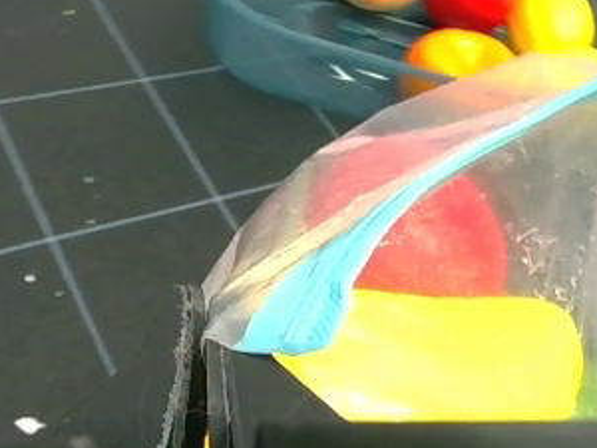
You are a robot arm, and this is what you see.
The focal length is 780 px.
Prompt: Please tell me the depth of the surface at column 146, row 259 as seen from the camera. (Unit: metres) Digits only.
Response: 0.419

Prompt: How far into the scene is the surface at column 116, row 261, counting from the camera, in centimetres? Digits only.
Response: 41.2

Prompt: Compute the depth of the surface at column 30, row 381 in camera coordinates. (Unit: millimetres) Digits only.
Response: 354

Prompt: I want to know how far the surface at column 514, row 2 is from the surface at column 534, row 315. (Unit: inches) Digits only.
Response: 18.7

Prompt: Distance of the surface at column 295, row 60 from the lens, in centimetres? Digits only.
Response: 48.6

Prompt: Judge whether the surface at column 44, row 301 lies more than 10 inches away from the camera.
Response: yes

